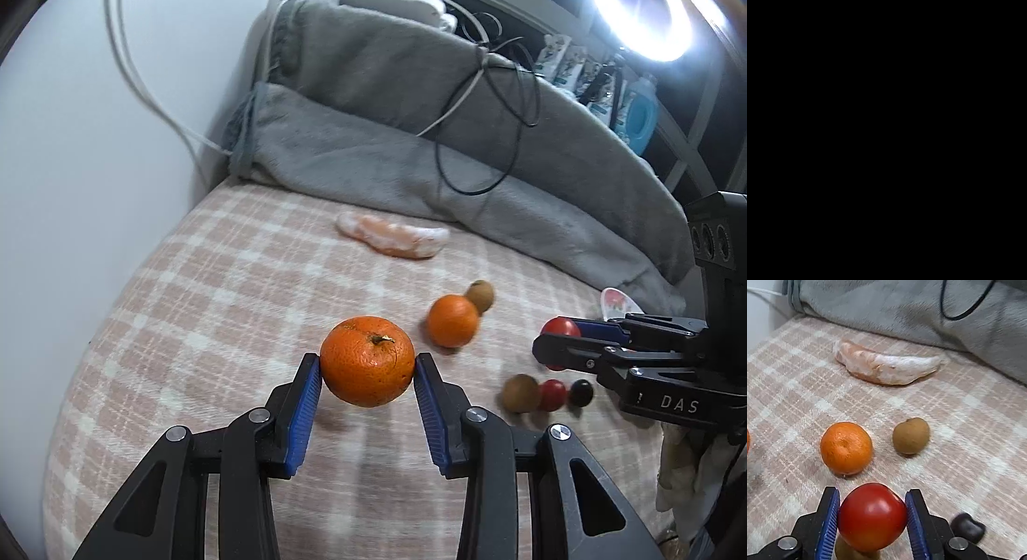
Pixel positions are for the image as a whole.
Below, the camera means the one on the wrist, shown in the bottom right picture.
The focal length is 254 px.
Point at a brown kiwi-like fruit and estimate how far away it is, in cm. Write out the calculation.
Pixel: (911, 436)
Edges: (893, 445), (930, 429)
Size in the image = √((930 − 893)² + (445 − 429)²) = 40 px
Physical size ≈ 2.9 cm
Distance from the camera = focal length × physical size / size in the image = 254 × 2.9 / 40 = 18.4 cm
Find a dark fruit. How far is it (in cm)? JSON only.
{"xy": [967, 528], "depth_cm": 13.1}
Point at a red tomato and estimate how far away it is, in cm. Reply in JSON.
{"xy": [872, 516], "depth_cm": 10.0}
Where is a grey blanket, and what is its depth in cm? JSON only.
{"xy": [1010, 329], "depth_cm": 17.2}
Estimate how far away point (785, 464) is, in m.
0.195
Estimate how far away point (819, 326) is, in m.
0.299
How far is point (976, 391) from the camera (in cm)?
20.2
